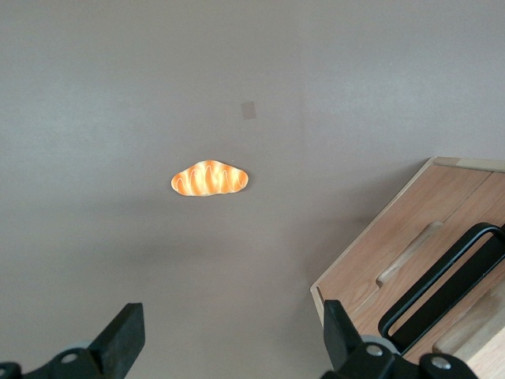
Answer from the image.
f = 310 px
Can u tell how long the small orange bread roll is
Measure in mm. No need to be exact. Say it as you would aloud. One hundred thirty millimetres.
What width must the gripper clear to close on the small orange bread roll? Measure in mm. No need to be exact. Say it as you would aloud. Sixty millimetres.
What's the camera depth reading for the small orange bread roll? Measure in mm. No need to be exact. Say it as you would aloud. Five hundred twenty-three millimetres.
